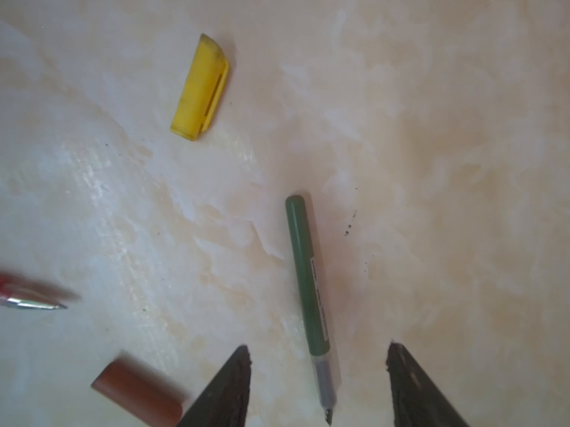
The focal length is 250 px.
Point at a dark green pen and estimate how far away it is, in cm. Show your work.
Pixel: (306, 272)
Edges: (292, 195), (331, 418)
Size in the image = sqrt((331 - 292)^2 + (418 - 195)^2) = 226 px
Real size: about 12.6 cm
Depth = focal length * real size / size in the image = 250 * 12.6 / 226 = 13.9 cm
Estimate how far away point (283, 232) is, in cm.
13.5
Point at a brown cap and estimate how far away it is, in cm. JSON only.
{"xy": [138, 389], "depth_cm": 12.2}
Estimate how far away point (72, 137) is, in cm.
11.2
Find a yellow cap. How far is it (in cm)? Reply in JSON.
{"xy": [201, 87], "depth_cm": 11.2}
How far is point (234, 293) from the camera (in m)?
0.133
